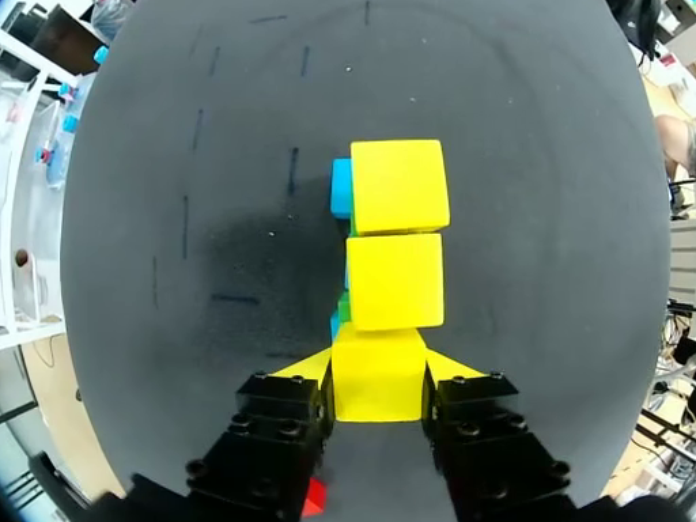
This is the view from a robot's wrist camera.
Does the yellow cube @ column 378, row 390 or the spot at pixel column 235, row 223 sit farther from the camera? The spot at pixel column 235, row 223.
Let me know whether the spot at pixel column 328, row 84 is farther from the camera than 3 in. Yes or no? Yes.
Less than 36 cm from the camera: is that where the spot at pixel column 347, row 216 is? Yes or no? Yes.
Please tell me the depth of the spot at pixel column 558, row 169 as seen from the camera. 16.6 cm.
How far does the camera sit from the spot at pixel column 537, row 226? 16.9 cm.
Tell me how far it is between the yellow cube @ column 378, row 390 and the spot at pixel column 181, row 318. 16.9 cm.
